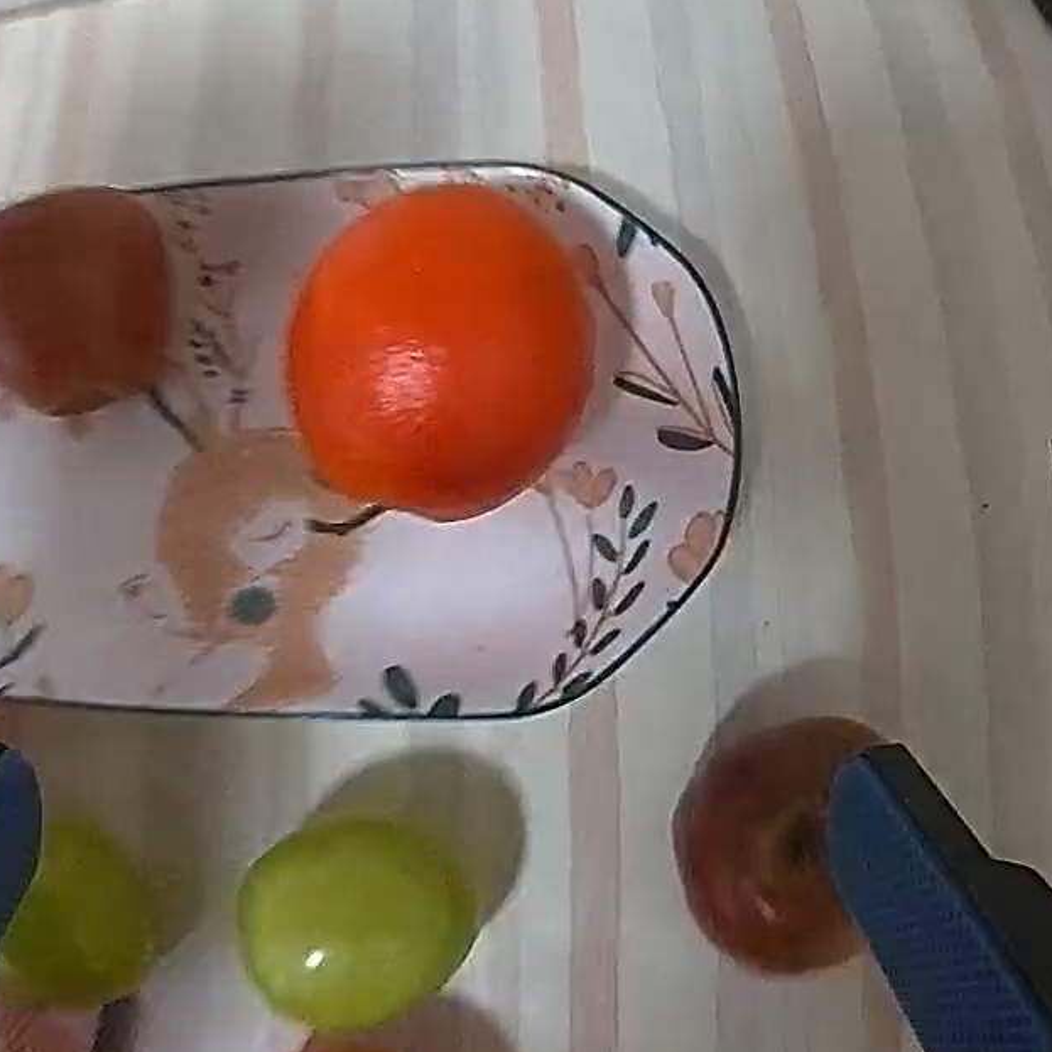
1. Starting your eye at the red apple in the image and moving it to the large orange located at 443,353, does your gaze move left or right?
Right.
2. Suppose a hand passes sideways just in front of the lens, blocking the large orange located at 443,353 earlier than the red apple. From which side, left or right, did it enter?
Right.
